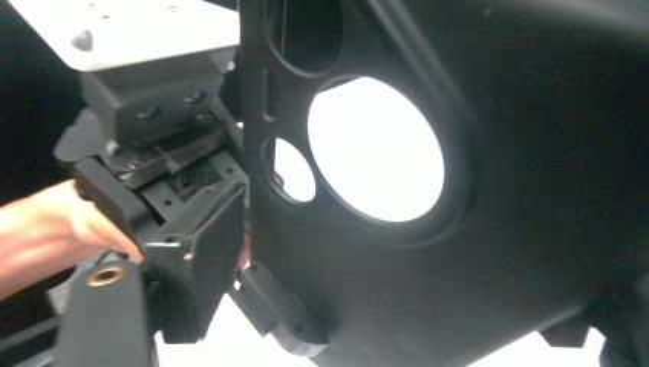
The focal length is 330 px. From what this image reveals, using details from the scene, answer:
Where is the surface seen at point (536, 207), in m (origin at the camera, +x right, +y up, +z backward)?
(0.030, -0.003, -0.046)

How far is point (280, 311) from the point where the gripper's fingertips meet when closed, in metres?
0.048

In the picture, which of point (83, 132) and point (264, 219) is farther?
point (83, 132)

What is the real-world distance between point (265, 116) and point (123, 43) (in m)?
0.057

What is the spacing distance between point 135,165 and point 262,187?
69 mm

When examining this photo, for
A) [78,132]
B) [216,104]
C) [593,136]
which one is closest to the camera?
[593,136]

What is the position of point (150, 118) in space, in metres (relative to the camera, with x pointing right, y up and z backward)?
(-0.072, 0.027, -0.139)

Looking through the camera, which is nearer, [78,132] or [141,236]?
[141,236]

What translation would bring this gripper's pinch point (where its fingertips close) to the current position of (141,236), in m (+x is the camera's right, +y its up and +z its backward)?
(-0.074, -0.013, -0.006)

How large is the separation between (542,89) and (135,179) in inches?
5.70

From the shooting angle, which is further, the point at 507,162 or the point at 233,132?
the point at 233,132

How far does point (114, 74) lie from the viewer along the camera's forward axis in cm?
11.9

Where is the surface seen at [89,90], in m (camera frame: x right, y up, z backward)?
(-0.089, 0.035, -0.125)

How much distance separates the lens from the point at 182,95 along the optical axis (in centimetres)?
14.1

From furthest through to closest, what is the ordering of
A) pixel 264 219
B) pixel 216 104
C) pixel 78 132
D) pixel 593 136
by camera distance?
pixel 216 104 > pixel 78 132 > pixel 264 219 > pixel 593 136

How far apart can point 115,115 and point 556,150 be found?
137 mm

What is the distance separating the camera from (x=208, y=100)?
0.157 m

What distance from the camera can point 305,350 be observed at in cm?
12.0

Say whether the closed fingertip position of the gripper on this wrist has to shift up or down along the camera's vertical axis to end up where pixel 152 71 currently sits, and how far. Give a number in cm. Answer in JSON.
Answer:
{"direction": "up", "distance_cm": 4.9}

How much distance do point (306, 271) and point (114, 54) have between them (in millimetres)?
95

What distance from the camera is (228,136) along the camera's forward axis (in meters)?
0.165

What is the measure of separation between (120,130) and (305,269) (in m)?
0.093

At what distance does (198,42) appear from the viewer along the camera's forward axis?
124 mm

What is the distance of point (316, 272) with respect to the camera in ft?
0.363

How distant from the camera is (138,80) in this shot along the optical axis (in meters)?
0.125

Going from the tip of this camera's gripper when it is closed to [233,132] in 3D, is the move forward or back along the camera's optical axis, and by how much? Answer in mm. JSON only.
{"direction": "forward", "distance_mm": 54}

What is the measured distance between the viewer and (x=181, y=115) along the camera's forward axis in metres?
0.151
